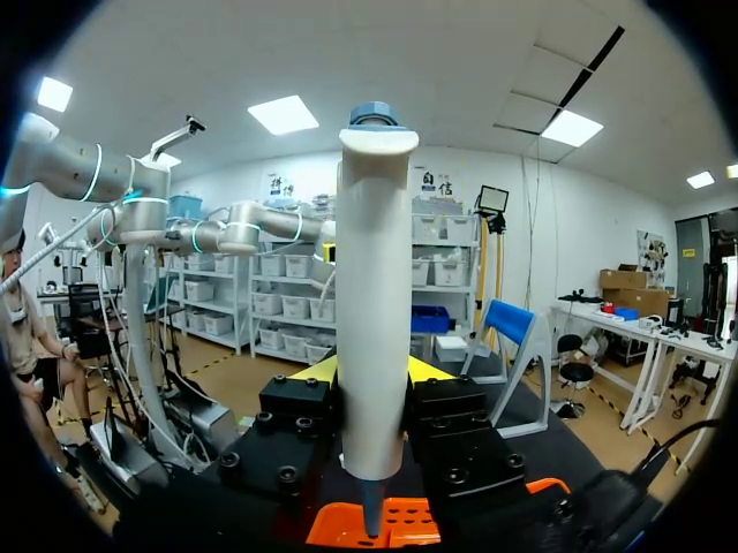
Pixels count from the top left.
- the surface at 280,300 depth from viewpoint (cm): 253.5
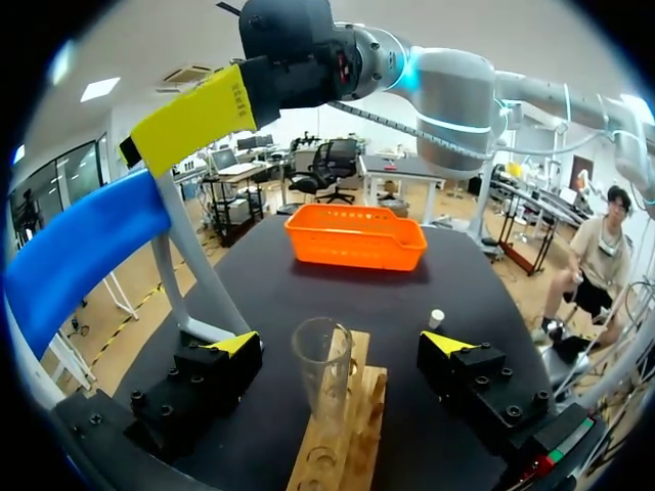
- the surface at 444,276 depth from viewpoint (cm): 43.6
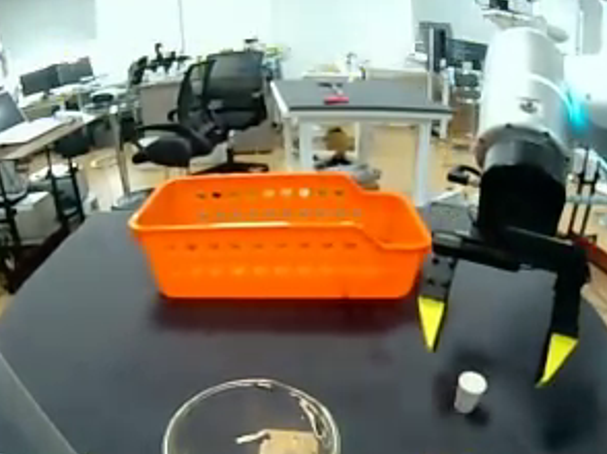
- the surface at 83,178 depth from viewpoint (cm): 275.4
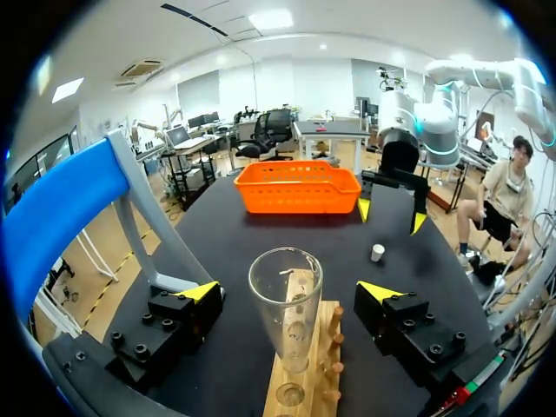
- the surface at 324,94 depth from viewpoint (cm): 406.9
